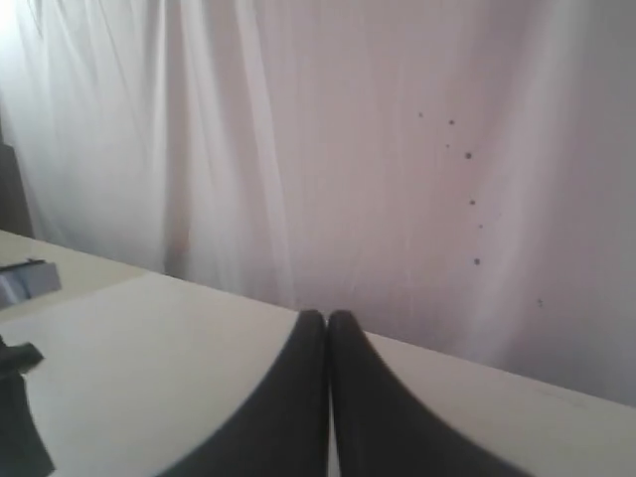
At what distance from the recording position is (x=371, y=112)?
3.117 ft

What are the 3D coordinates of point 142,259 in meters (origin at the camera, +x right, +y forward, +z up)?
(-0.568, 1.603, -0.137)

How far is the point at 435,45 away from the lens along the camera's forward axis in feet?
2.76

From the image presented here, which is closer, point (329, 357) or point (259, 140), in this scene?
point (329, 357)

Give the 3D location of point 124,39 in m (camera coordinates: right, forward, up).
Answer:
(-0.539, 1.385, 0.501)

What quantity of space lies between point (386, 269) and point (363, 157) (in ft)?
0.77

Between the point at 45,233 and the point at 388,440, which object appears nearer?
the point at 388,440

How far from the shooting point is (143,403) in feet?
2.47

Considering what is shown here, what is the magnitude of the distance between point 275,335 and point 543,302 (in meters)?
0.48

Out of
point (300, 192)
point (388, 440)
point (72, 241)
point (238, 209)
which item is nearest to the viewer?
point (388, 440)

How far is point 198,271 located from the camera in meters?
1.44

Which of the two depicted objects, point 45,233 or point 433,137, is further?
point 45,233

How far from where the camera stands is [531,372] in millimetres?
852

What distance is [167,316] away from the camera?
106.6 cm

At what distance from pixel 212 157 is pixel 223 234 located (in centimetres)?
20.8

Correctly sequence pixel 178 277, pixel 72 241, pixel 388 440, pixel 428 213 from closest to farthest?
pixel 388 440
pixel 428 213
pixel 178 277
pixel 72 241

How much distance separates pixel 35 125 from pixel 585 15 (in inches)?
73.06

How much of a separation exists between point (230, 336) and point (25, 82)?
1464 mm

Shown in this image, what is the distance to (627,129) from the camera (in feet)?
2.26

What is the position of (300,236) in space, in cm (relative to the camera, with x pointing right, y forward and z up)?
(-3.8, 114.1, -4.2)

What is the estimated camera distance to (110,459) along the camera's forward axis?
636mm

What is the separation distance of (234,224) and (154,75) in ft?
1.53

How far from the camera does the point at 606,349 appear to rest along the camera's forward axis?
2.516 ft
